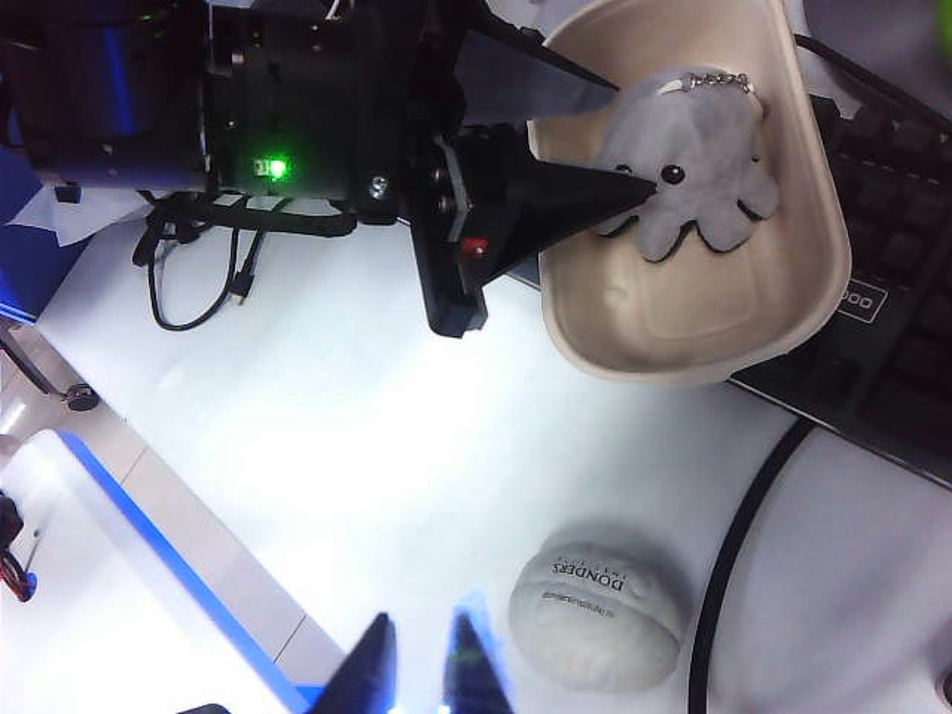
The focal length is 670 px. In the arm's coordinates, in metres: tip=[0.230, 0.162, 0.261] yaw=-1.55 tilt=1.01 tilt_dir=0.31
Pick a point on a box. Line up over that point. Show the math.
Box: at (803, 298)
Spot straight below the gripper: (682, 636)
Gap right in the image ~ 0.064 m
Gap up in the image ~ 0.122 m
Image right, in the arm's axes = (cos(yaw), sin(yaw)) = (cos(-1.55), sin(-1.55)) = (0.021, -1.000)
Image up, in the arm's axes = (-sin(yaw), cos(yaw)) = (1.000, 0.021)
Move = gap right * image right + gap up * image up = 0.064 * (0.021, -1.000) + 0.122 * (1.000, 0.021) = (0.123, -0.061) m
Goal = tip + move = (0.230, 0.162) + (0.123, -0.061) = (0.353, 0.101) m
Distance to move = sqrt(0.123**2 + (-0.061)**2) = 0.137 m
Lined up already (within 0.02 m)? 0.137 >= 0.02, so no
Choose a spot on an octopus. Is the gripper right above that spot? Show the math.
Octopus: at (692, 164)
Spot straight below the gripper: (682, 636)
Gap right in the image ~ 0.031 m
Gap up in the image ~ 0.174 m
Image right, in the arm's axes = (cos(yaw), sin(yaw)) = (cos(-1.55), sin(-1.55)) = (0.021, -1.000)
Image up, in the arm's axes = (-sin(yaw), cos(yaw)) = (1.000, 0.021)
Move = gap right * image right + gap up * image up = 0.031 * (0.021, -1.000) + 0.174 * (1.000, 0.021) = (0.175, -0.027) m
Goal = tip + move = (0.230, 0.162) + (0.175, -0.027) = (0.405, 0.135) m
Distance to move = sqrt(0.175**2 + (-0.027)**2) = 0.177 m
Lined up (within 0.02 m)? 0.177 >= 0.02, so no
